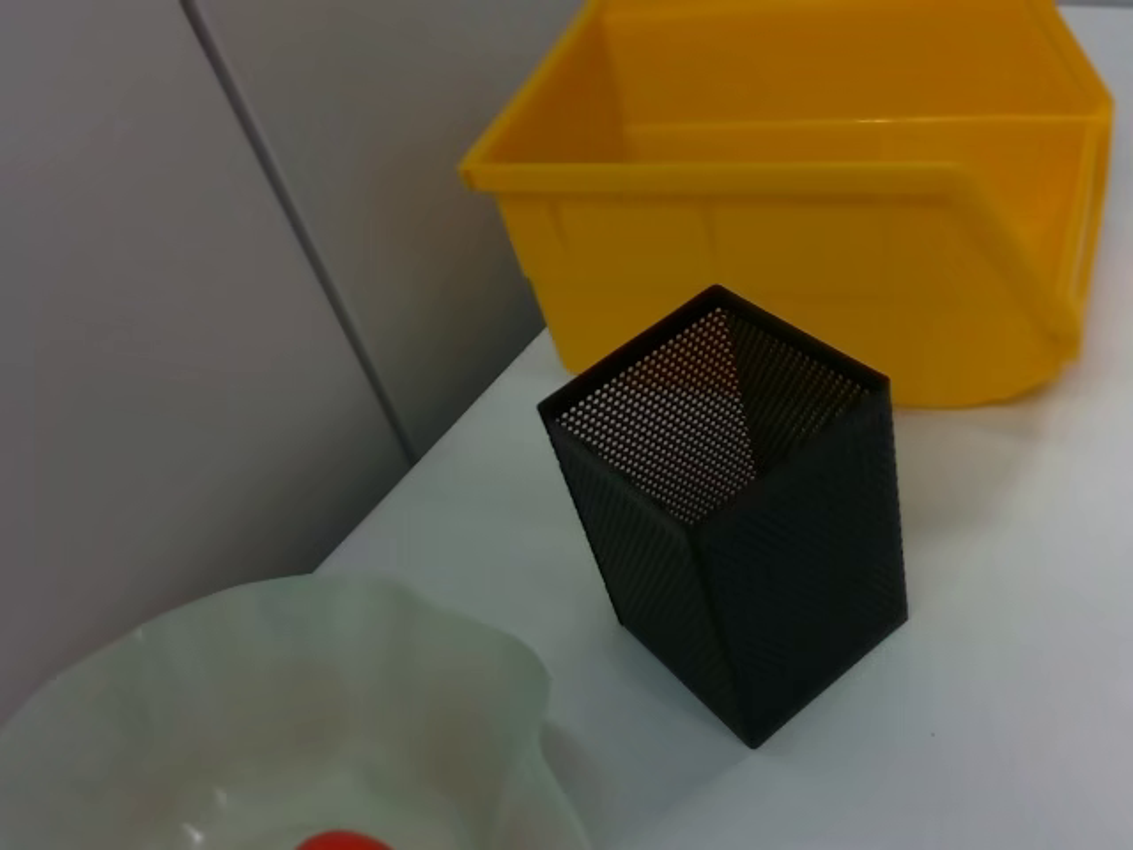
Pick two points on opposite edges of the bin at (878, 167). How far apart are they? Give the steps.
Actual size ≈ 23.6 cm
Edge pixels: (498, 203), (1102, 203)
Size in pixels = 1102 - 498 = 604 px
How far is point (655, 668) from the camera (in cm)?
36.9
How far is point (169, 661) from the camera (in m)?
0.361
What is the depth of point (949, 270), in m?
0.361
